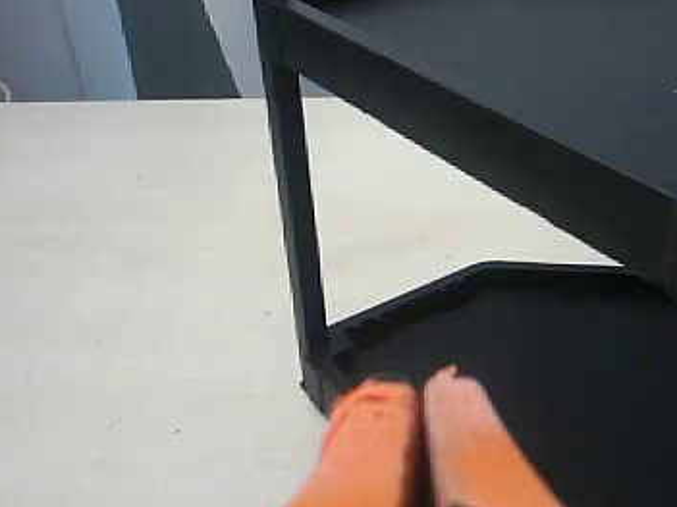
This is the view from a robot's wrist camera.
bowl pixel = not in view
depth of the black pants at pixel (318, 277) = not visible
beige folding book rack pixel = no beige folding book rack in view
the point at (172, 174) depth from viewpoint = 26 inches
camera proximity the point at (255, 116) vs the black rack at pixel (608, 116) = the black rack at pixel (608, 116)
